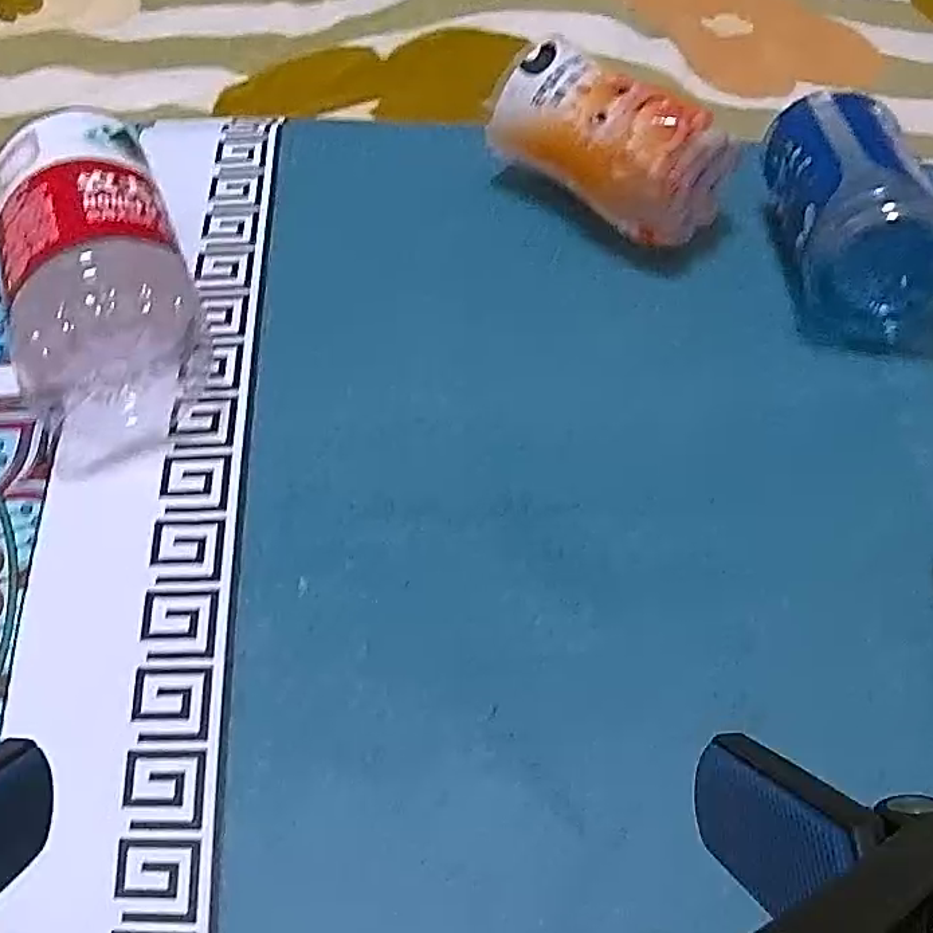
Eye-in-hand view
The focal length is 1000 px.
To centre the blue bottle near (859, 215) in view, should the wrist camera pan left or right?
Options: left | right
right
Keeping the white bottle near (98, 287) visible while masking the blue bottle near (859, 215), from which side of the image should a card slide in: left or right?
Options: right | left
right
